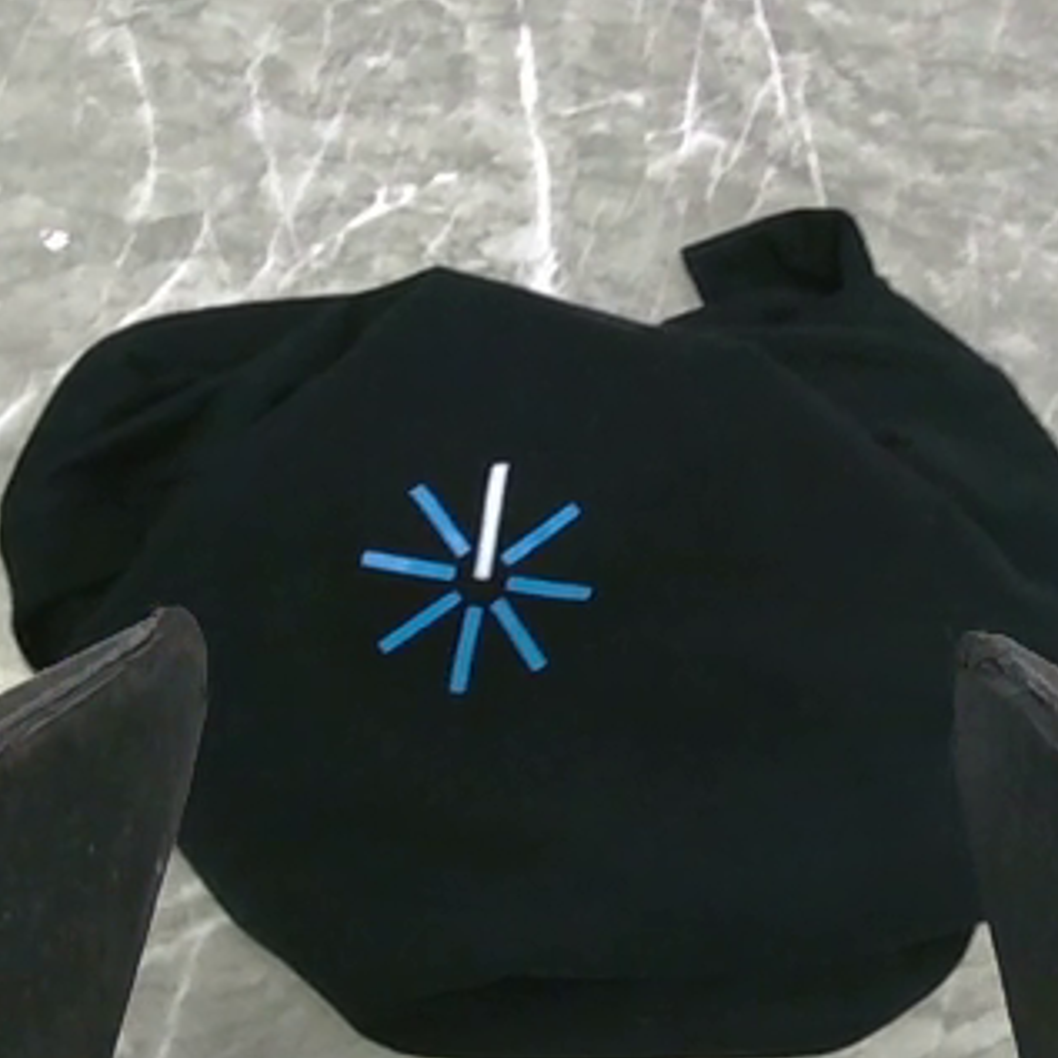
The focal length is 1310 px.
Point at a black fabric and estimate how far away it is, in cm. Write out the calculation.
Position in the image: (679, 842)
Edges: (535, 295), (659, 1056)
Apparent span = sqrt((659 - 535)**2 + (1056 - 295)**2) = 771 px
Real span ~ 20.0 cm
Depth = focal length * real span / apparent span = 1310 * 20.0 / 771 = 34.0 cm
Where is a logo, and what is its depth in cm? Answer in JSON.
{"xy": [485, 562], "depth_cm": 30.0}
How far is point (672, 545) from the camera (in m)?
0.31
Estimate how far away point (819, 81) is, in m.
0.49
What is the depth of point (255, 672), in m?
0.29
